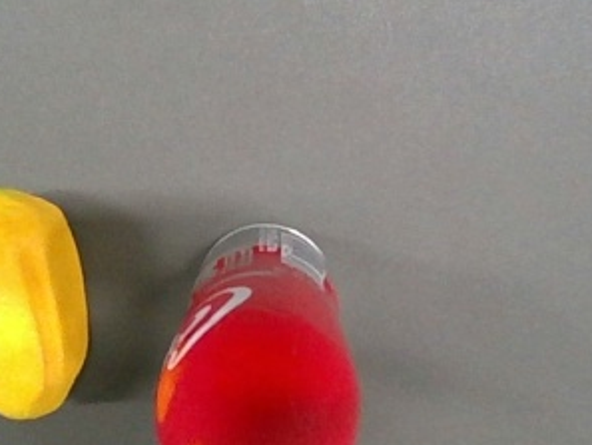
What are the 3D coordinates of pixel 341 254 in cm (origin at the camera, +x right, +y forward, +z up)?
(1.7, 29.0, -1.2)

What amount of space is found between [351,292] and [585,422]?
11.2 cm

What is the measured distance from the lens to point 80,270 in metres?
0.274

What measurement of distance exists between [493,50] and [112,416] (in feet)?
0.654

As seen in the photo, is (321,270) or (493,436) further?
(493,436)

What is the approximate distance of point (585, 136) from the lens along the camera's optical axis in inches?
11.21

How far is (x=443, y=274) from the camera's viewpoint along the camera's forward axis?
293 mm

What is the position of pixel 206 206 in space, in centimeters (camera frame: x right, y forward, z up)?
(-3.3, 28.3, 0.6)

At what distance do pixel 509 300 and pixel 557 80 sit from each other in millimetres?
84

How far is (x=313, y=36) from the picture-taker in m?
0.273

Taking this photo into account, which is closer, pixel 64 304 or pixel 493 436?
pixel 64 304

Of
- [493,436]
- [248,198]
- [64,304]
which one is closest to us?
[64,304]

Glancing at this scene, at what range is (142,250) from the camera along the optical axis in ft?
0.938

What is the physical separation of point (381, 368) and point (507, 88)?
0.116 metres

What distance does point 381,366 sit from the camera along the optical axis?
0.983 feet

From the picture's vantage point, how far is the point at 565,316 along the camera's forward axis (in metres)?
0.299

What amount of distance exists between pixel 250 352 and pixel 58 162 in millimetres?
141

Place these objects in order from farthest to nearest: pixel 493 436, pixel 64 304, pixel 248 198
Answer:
pixel 493 436, pixel 248 198, pixel 64 304

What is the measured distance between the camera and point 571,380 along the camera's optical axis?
0.305m

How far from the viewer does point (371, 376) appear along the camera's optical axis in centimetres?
30.0

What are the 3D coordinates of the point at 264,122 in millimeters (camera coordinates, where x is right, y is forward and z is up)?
(-11, 279, 36)

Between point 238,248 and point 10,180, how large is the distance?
0.088 m

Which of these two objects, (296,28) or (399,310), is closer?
(296,28)
